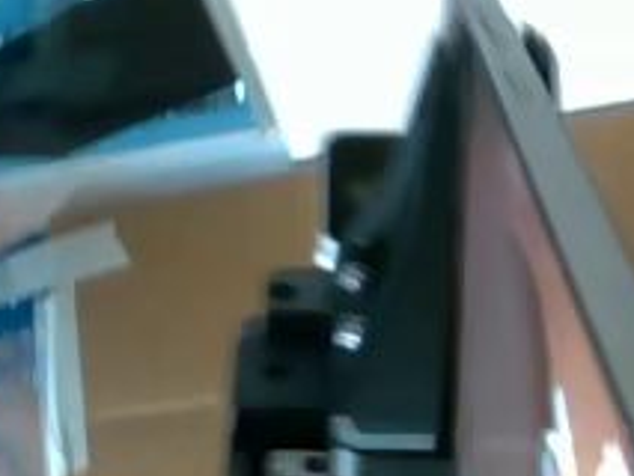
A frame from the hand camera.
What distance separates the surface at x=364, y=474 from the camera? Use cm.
21 cm

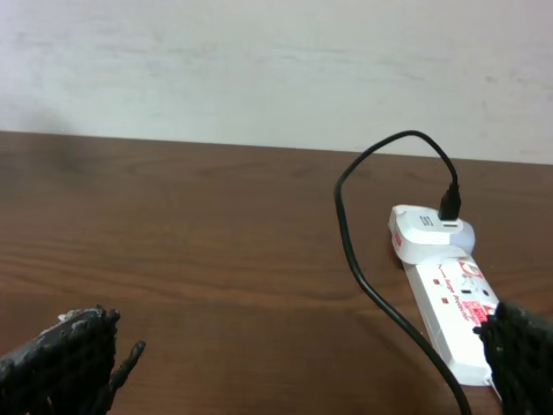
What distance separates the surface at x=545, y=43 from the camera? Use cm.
51 cm

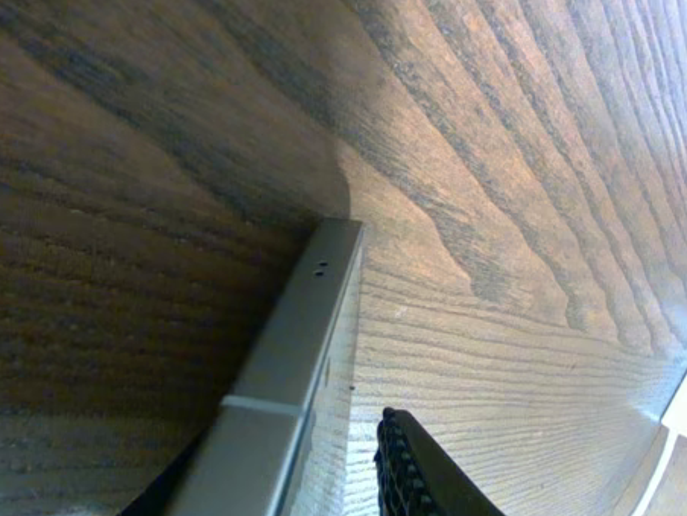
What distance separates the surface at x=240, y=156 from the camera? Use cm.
7 cm

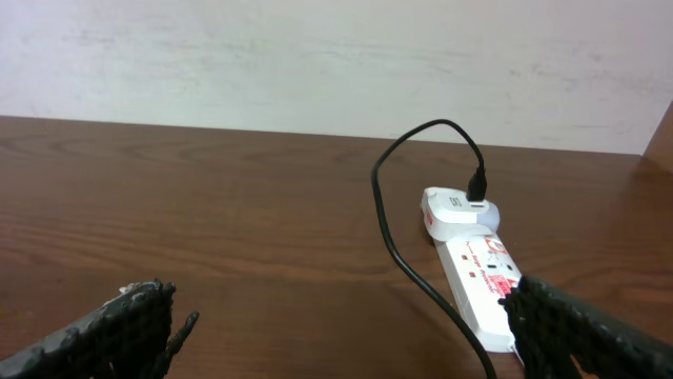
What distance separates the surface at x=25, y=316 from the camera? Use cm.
27 cm

